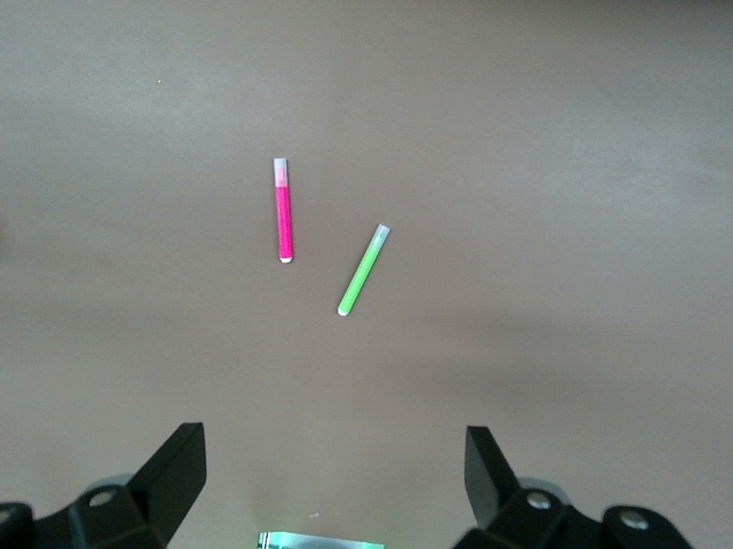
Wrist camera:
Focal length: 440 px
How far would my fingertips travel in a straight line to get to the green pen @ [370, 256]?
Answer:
43.1 cm
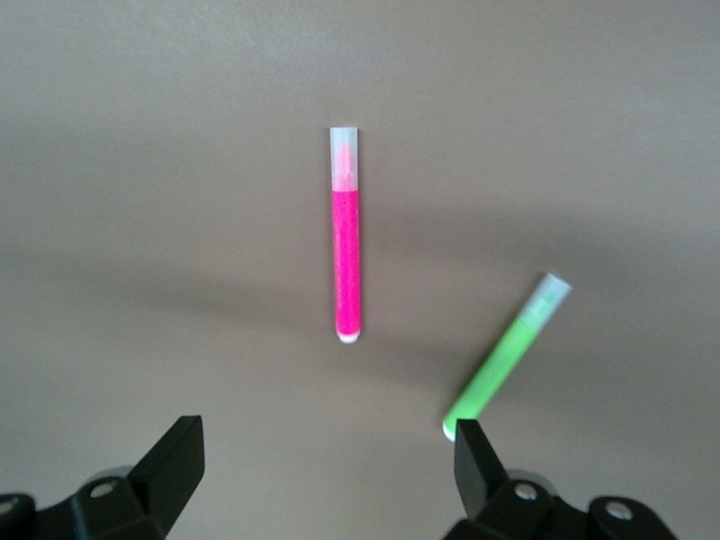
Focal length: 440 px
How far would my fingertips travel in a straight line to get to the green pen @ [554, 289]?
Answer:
17.1 cm
